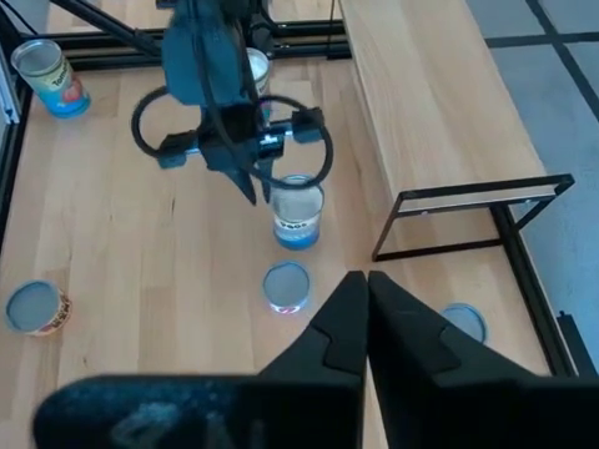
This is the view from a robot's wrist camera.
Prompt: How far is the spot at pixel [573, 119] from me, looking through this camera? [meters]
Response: Somewhere near 1.761 m.

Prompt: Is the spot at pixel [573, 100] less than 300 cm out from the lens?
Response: yes

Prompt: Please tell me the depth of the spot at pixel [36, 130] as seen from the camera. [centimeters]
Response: About 66.4 cm.

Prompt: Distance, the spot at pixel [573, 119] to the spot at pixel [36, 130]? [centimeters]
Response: It's about 202.9 cm.

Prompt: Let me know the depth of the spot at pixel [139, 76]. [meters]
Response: It's 0.721 m away.

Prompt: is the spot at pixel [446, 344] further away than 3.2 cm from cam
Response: yes

